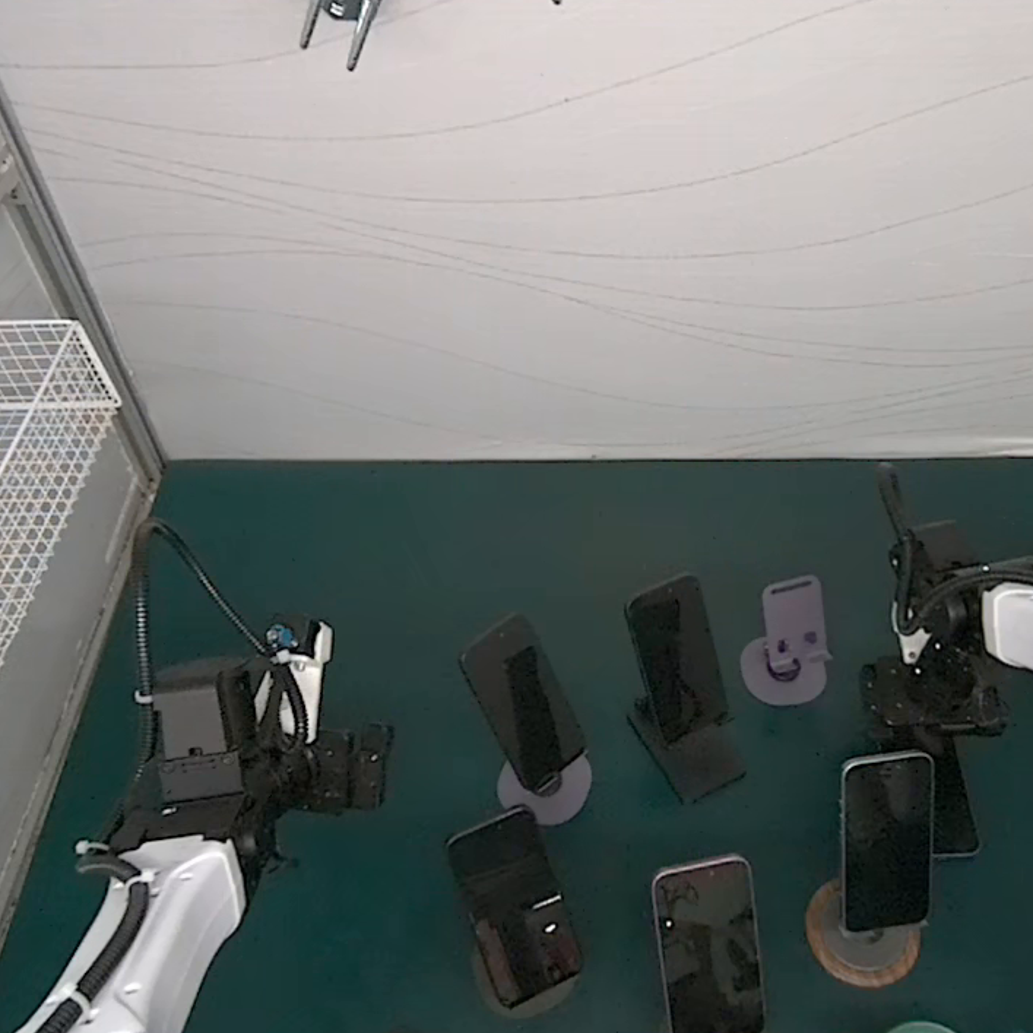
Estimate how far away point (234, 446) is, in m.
1.260
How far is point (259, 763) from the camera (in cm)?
74.3
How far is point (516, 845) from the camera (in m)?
0.792
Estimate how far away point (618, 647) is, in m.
0.909
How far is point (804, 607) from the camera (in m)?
0.994
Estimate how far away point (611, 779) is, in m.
0.987
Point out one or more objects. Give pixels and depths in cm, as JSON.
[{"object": "black square phone stand", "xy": [697, 753], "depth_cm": 99.3}, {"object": "dark stand", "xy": [551, 997], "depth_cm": 82.6}, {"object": "lilac phone stand", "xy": [788, 665], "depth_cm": 100.7}]
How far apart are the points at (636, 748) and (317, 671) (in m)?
0.330
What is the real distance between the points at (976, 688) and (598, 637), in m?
0.309
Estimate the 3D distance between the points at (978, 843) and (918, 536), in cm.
28.6
